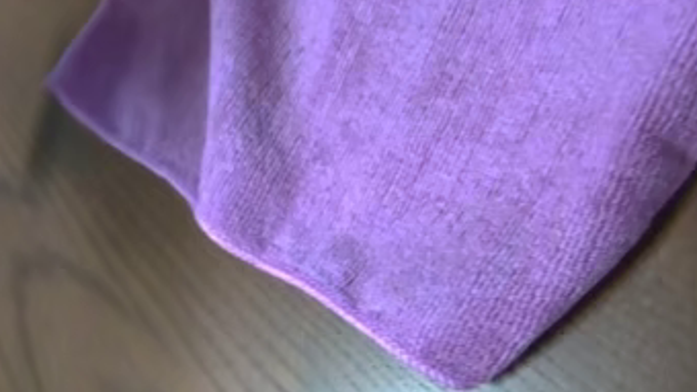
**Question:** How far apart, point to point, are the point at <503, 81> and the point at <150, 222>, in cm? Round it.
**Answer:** Approximately 17 centimeters

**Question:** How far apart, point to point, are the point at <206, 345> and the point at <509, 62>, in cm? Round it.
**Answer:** Approximately 15 centimeters

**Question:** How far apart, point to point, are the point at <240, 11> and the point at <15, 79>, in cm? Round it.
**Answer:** Approximately 20 centimeters

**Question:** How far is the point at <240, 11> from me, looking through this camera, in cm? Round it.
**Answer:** Approximately 26 centimeters

